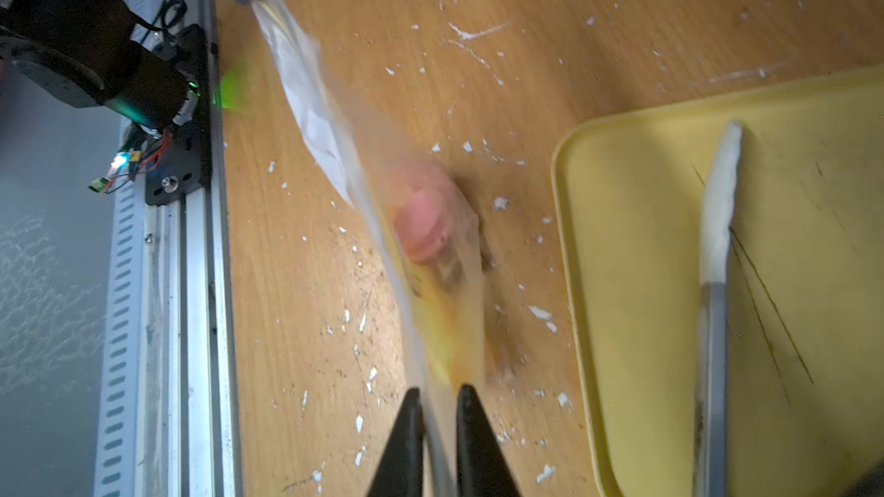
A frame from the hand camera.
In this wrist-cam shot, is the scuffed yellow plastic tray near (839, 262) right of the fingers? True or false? True.
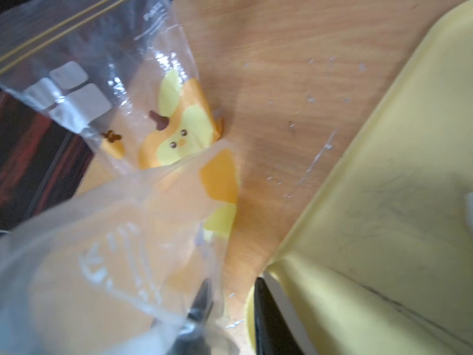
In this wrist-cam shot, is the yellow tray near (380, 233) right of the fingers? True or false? True.
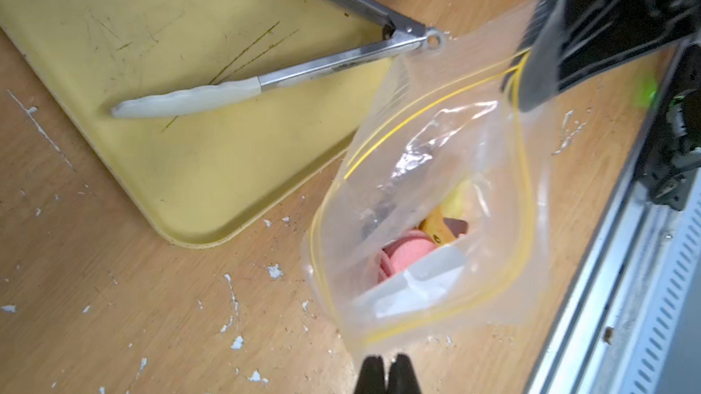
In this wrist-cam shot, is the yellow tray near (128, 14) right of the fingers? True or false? False.
